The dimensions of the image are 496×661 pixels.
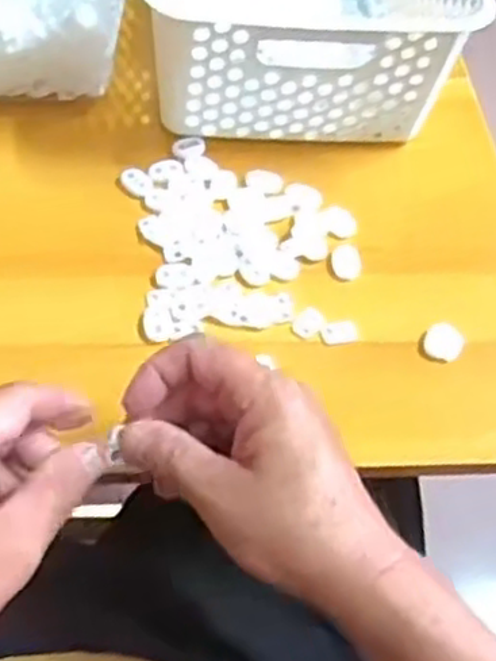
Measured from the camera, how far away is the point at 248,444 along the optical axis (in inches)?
14.53

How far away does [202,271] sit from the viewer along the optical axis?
515mm

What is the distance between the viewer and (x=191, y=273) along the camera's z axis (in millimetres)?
515

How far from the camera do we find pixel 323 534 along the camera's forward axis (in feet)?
1.178

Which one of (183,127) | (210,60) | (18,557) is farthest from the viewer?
(183,127)

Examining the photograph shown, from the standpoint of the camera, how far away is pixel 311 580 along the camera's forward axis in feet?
1.170

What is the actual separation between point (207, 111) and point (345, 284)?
0.140 m

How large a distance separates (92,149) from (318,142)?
14.9cm

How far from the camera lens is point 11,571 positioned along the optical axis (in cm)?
34.1

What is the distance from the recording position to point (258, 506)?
36.2 centimetres

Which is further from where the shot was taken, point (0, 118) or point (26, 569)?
point (0, 118)

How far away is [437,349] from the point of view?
505 mm

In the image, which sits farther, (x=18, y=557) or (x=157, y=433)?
(x=157, y=433)

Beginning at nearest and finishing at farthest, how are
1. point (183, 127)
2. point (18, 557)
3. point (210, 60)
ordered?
point (18, 557) → point (210, 60) → point (183, 127)

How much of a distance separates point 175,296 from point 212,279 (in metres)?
0.025

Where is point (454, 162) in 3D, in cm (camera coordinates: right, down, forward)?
(14.1, -11.5, 60.2)

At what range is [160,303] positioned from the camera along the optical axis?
1.649ft

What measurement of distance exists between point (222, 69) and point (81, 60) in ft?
0.303

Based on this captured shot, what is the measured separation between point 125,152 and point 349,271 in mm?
165

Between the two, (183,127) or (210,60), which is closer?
(210,60)

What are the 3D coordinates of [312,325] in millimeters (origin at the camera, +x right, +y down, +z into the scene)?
(37, -3, 506)

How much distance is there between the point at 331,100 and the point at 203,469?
10.90 inches

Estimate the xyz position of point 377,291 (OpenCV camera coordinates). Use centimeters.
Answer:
(7.7, -2.4, 52.8)
